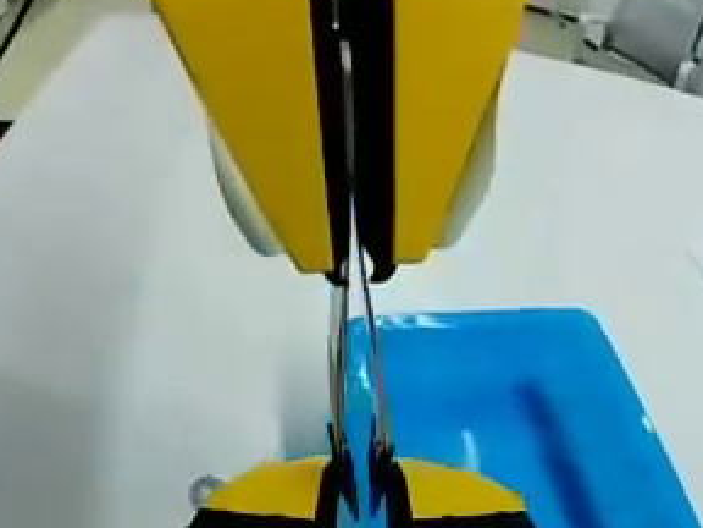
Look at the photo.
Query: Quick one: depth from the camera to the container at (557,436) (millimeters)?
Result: 228mm
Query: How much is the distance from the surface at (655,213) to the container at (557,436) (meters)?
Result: 0.287m
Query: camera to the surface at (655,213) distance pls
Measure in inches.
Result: 16.3in
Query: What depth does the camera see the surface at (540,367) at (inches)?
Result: 9.7in
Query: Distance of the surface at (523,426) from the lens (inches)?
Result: 9.2in
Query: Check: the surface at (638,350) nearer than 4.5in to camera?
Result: no
